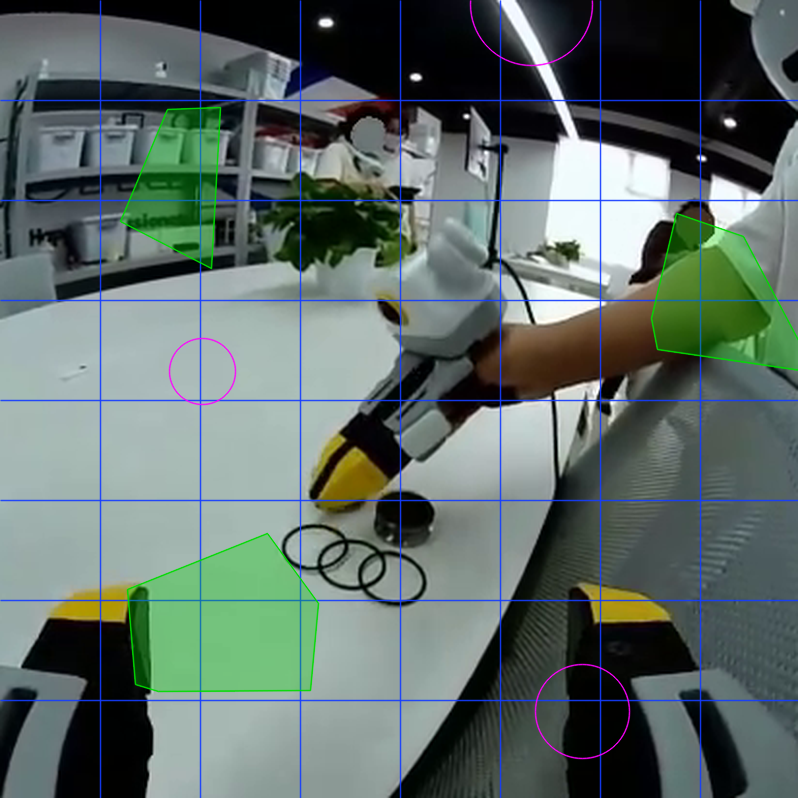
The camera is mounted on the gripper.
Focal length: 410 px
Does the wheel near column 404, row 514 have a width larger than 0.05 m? No.
